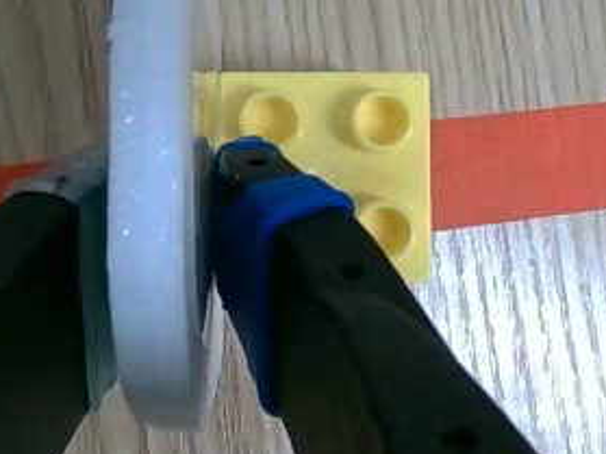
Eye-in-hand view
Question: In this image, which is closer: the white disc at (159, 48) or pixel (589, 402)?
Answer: white disc at (159, 48)

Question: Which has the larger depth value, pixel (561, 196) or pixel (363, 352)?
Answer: pixel (561, 196)

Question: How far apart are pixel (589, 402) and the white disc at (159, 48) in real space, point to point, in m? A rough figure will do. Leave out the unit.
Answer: 0.12

